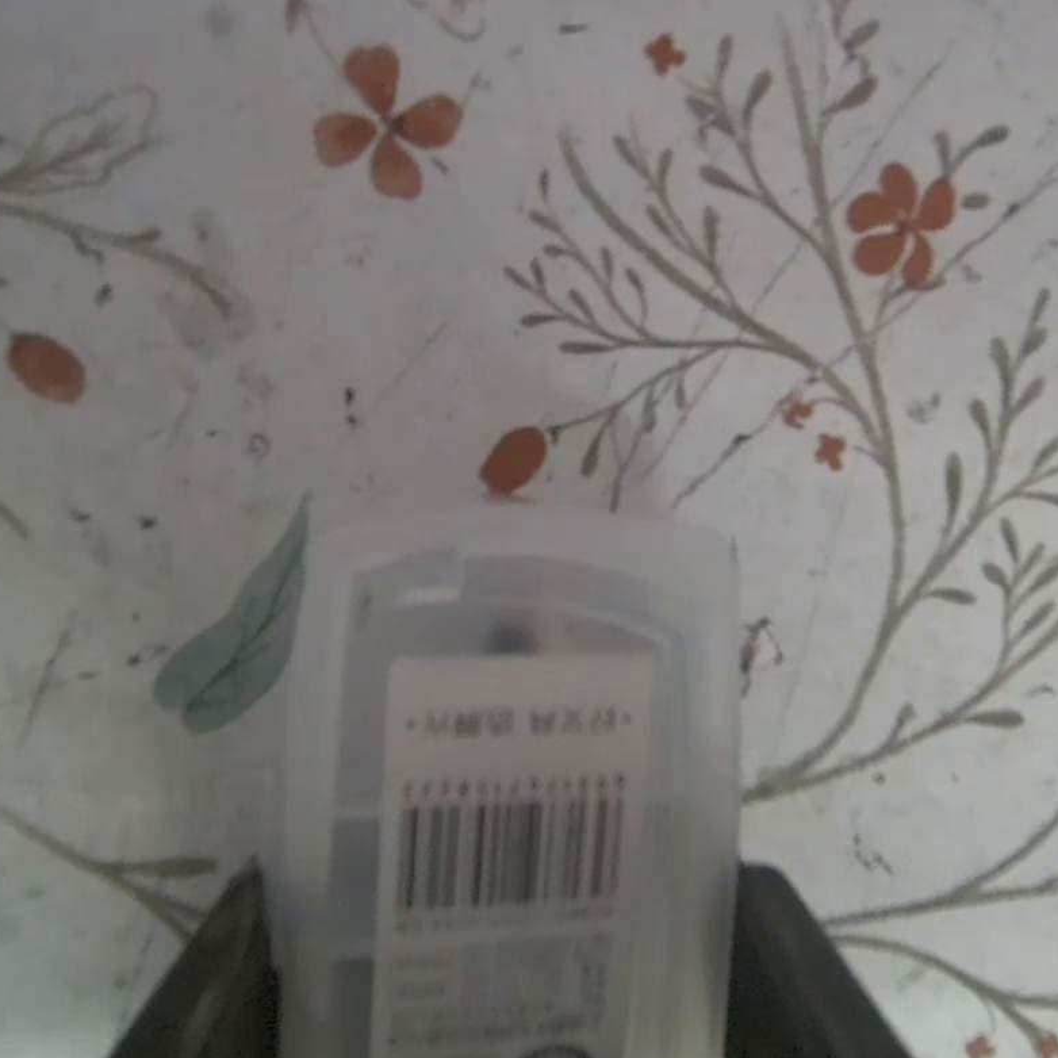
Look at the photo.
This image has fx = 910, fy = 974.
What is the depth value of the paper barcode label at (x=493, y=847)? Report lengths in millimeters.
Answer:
Roughly 80 millimeters.
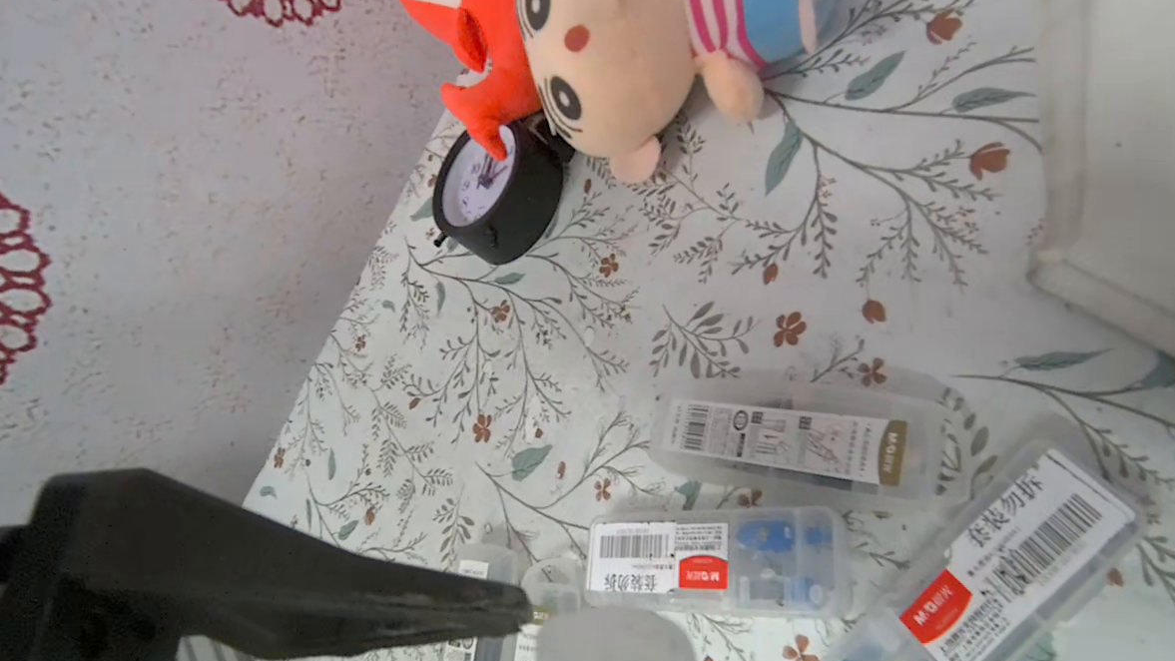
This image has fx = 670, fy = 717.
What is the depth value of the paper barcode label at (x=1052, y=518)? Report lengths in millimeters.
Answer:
Roughly 225 millimeters.
